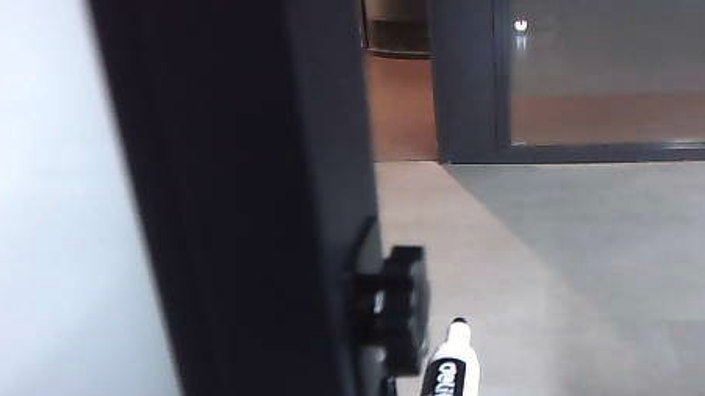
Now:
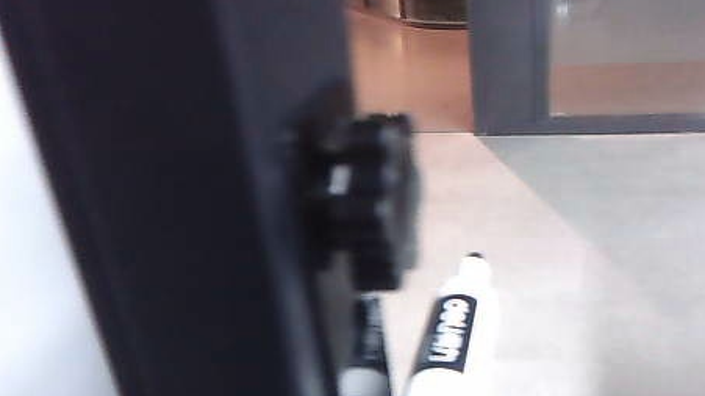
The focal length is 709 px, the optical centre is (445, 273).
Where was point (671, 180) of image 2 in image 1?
[629, 208]
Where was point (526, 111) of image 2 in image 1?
[488, 141]
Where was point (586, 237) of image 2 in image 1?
[550, 263]
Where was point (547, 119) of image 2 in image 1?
[509, 148]
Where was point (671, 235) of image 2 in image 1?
[630, 261]
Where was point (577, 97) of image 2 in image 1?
[538, 127]
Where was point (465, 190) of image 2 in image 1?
[430, 218]
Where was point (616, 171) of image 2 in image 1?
[577, 199]
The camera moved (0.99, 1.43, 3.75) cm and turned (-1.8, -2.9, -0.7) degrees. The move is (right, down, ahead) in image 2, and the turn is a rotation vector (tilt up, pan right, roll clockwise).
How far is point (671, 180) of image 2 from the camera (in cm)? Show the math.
Match in image 1: (629, 208)
Lens distortion: small
Corrected for the turn = (629, 208) rotated by (1.8, 2.9, 0.7) degrees = (669, 187)
Parallax in y = 187 - 180 = 7 px, too small to triangulate
Depth ≈ 241.2 cm
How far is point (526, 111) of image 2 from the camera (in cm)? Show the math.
Match in image 1: (488, 141)
Lens distortion: small
Corrected for the turn = (488, 141) rotated by (1.8, 2.9, 0.7) degrees = (526, 118)
Parallax in y = 118 - 111 = 7 px, too small to triangulate
Depth ≈ 288.1 cm
